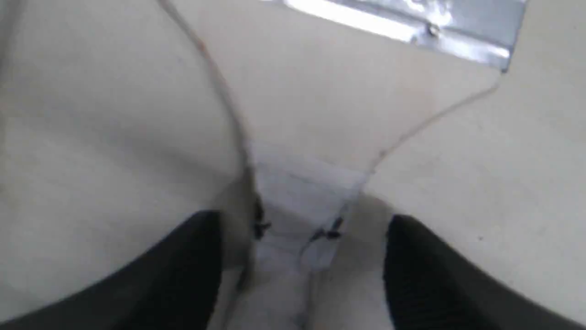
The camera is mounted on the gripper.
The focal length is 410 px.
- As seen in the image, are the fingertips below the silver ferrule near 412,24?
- yes
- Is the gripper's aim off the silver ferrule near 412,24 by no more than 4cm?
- no
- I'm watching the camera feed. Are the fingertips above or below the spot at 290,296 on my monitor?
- above
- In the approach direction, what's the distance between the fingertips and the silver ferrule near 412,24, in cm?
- 2.0cm
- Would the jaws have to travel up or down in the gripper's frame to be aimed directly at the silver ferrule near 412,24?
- up
